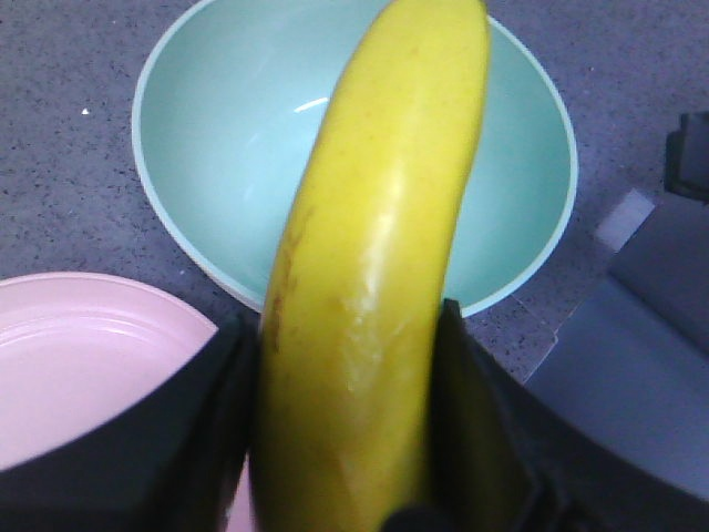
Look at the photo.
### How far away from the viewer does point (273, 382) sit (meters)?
0.110 m

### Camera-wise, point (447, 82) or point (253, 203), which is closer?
point (447, 82)

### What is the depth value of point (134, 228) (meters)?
0.302 m

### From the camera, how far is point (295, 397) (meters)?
0.105 m

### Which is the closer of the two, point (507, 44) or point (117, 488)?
point (117, 488)

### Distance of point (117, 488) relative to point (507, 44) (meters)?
0.270 m

